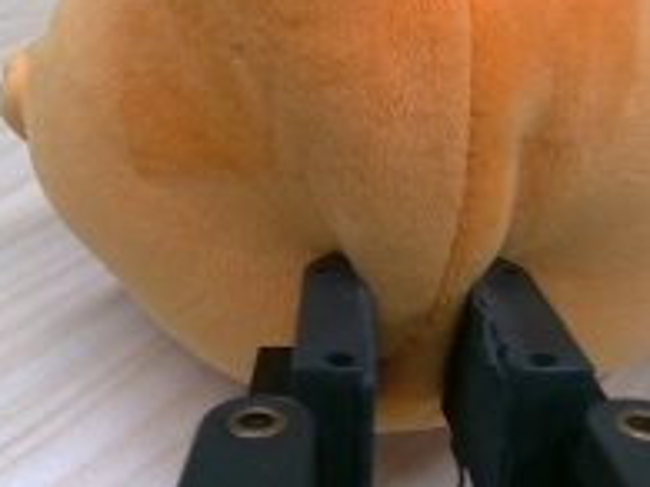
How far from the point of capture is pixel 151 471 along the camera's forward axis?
14.5 centimetres

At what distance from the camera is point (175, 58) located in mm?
86

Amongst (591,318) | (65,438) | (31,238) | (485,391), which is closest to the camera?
(485,391)

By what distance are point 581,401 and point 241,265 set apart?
0.160 feet

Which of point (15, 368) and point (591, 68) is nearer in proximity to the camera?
point (591, 68)

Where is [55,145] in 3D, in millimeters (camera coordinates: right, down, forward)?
(-38, -14, 105)

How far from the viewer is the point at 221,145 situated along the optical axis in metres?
0.090

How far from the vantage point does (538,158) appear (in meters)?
0.084

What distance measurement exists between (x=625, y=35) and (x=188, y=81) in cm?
5.0

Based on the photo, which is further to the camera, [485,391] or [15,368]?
[15,368]

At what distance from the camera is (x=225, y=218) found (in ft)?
0.316

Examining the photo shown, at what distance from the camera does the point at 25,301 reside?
17.6 centimetres

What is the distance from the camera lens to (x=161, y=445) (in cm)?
14.9

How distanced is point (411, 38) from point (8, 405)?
12.5cm

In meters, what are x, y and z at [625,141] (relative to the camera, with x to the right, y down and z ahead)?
(0.036, -0.012, 0.085)

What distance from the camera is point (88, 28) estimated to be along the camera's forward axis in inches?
3.69

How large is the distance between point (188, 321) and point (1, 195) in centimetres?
12.1

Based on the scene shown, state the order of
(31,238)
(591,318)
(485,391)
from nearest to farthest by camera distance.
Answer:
(485,391) → (591,318) → (31,238)

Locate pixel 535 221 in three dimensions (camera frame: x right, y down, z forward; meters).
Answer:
(0.026, -0.003, 0.090)

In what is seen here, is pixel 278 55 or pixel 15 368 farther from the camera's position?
pixel 15 368

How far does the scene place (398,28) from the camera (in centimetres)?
7.4

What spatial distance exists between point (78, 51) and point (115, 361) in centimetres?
8.7

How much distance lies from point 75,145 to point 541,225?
64mm
